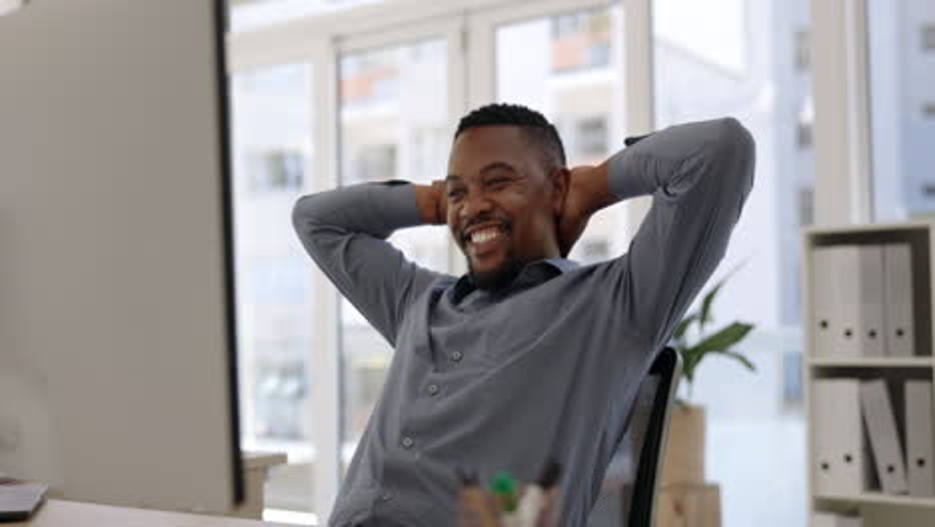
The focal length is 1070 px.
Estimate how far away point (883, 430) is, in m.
2.838
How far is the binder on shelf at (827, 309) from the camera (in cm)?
294.5
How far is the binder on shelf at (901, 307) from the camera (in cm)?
285.2
